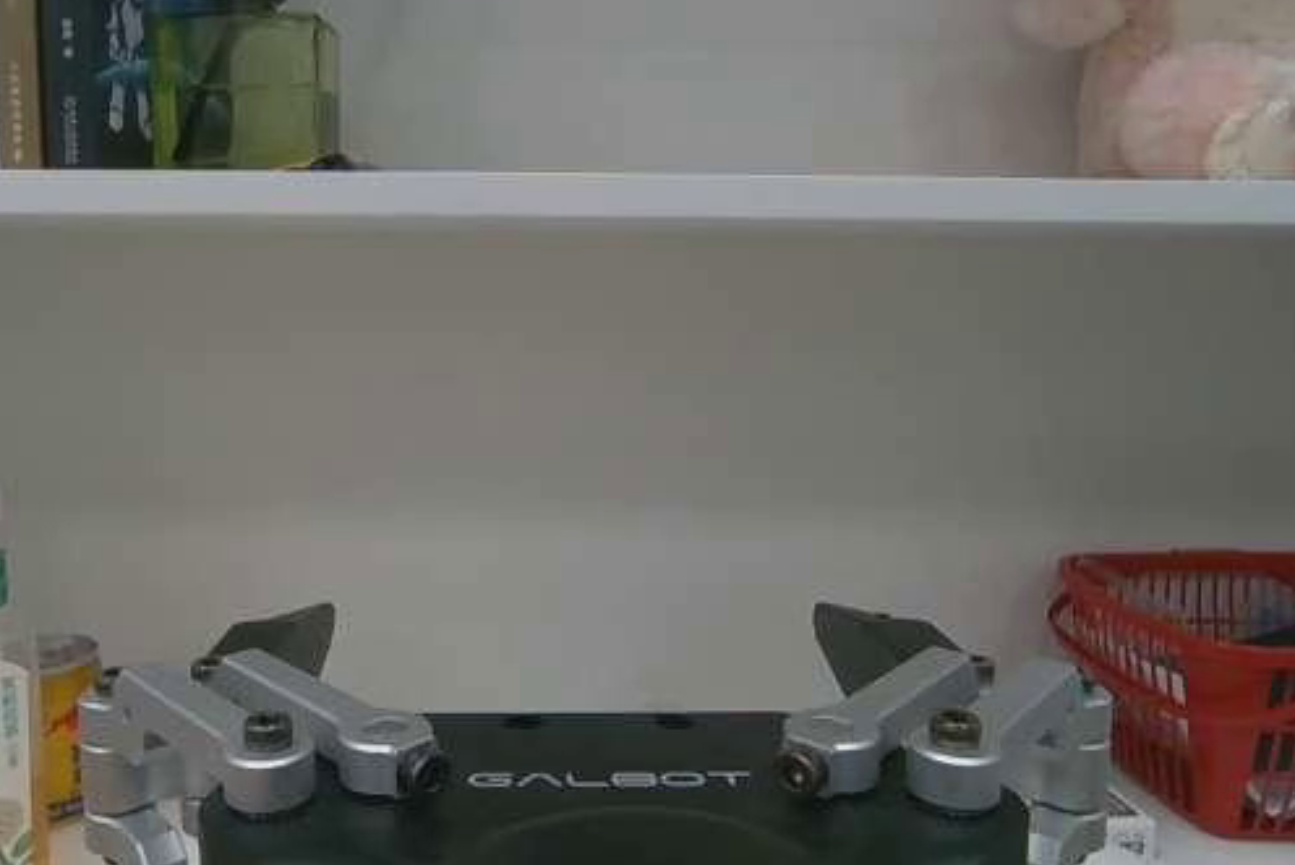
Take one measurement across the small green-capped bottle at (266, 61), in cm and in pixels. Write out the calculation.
True span ≈ 9.3 cm
Edge pixels: (152, 61), (338, 61)
Span in the image = 338 - 152 = 186 px
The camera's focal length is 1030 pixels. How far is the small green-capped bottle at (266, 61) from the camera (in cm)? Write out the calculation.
Depth = focal length × true span / span in the image = 1030 × 9.3 / 186 = 51.5 cm
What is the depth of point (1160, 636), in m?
0.556
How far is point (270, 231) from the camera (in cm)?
66.0
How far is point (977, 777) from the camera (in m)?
0.128
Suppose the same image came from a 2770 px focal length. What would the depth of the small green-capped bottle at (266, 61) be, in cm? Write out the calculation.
Depth = focal length × true span / span in the image = 2770 × 9.3 / 186 = 138.5 cm
